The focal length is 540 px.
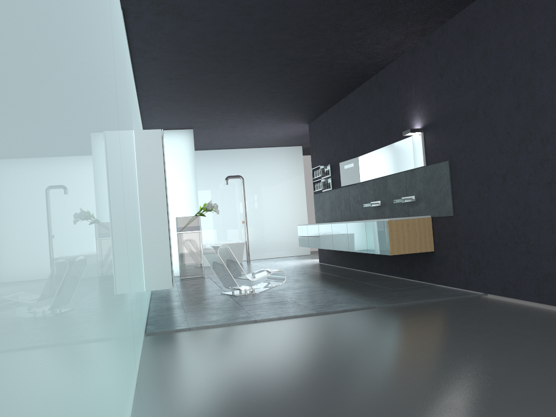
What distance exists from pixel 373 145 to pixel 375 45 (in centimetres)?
248

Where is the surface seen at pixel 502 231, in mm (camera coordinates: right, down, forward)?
(2783, 287, 6664)

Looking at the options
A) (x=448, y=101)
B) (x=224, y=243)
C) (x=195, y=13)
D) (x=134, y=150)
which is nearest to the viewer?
(x=195, y=13)

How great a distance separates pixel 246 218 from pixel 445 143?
1023 cm

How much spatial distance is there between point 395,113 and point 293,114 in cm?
420

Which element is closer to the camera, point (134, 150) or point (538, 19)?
point (538, 19)

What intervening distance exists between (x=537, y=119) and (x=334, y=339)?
3304 mm

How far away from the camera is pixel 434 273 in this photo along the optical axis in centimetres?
841

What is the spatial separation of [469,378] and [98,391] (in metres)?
2.61

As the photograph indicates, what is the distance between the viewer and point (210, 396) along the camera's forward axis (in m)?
3.73

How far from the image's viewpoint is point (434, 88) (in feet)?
26.4

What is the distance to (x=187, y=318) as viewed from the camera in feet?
23.0

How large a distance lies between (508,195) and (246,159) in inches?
490

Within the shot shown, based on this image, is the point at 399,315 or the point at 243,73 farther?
the point at 243,73

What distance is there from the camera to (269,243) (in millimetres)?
18271

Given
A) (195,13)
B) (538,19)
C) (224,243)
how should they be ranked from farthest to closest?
(224,243) → (195,13) → (538,19)

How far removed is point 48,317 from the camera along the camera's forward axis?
125 cm

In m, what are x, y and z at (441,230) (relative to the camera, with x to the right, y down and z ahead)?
(2.47, 0.33, 8.10)

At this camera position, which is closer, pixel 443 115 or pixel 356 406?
pixel 356 406

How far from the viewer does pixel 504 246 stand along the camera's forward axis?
21.8ft

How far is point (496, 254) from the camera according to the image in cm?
680

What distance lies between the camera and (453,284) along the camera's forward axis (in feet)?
25.9

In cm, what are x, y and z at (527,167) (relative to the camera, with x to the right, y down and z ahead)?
(284, -47, 613)
